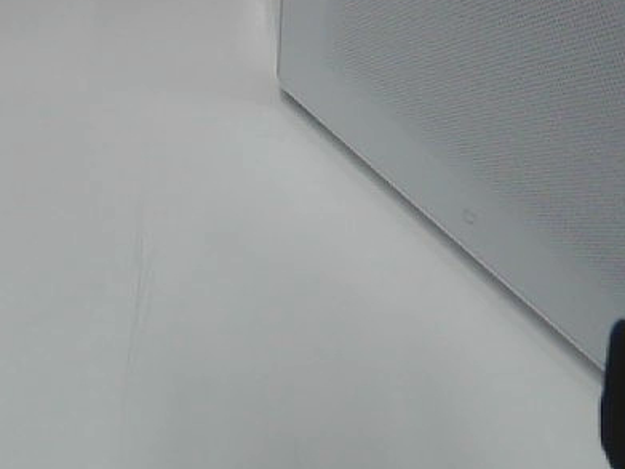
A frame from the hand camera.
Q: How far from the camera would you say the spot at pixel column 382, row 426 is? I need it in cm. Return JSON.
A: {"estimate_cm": 40.1}
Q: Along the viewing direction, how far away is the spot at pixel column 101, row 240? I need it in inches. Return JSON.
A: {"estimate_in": 18.4}
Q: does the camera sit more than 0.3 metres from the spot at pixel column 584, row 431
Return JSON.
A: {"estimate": true}
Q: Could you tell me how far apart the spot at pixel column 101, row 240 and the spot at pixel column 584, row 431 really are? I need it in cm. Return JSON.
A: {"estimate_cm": 28.4}
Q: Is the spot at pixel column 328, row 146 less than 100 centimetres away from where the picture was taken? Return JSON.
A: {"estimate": true}
